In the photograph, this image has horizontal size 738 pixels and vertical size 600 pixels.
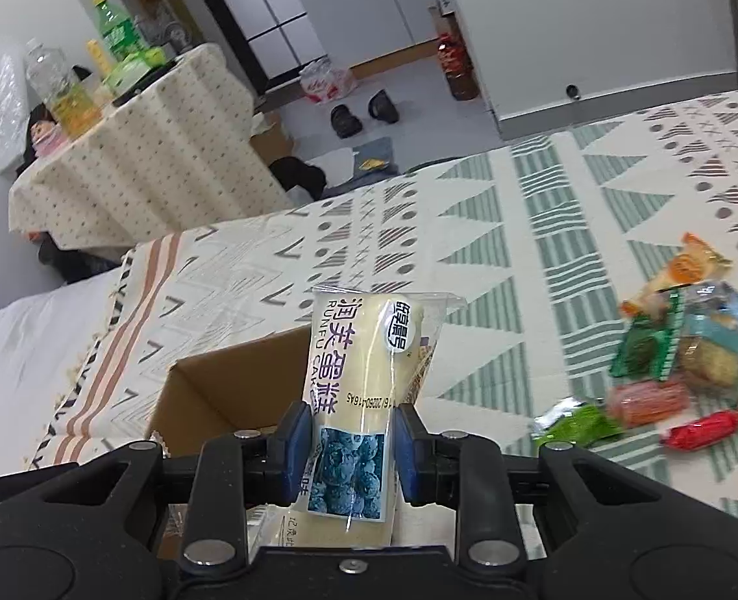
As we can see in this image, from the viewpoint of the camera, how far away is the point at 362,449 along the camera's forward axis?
127 mm

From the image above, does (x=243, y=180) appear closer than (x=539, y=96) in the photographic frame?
Yes

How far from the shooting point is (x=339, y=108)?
200.2 centimetres

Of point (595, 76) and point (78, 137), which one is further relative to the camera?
point (595, 76)

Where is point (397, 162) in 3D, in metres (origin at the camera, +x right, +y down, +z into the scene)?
(0.103, -0.487, 1.675)

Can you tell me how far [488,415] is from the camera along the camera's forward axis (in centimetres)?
33.5

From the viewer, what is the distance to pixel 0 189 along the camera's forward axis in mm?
1331

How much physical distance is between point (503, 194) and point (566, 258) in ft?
0.469

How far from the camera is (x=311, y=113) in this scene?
2442 millimetres

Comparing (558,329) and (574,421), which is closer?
(574,421)

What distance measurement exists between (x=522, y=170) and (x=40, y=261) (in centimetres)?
158.6

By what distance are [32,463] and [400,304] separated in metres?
0.626

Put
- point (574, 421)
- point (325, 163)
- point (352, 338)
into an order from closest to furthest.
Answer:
point (352, 338)
point (574, 421)
point (325, 163)

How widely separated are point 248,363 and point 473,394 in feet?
0.555

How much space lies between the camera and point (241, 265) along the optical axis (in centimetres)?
65.1

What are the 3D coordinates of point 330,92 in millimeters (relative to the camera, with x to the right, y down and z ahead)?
(-200, -1095, 2395)

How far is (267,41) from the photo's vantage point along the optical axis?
292.7cm

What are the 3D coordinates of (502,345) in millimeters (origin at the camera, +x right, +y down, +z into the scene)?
(107, 36, 377)

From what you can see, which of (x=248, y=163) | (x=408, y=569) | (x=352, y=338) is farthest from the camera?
(x=248, y=163)

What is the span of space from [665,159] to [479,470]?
50.4cm

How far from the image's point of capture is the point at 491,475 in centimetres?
8.0

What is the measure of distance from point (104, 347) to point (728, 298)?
29.63 inches

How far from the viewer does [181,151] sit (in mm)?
830
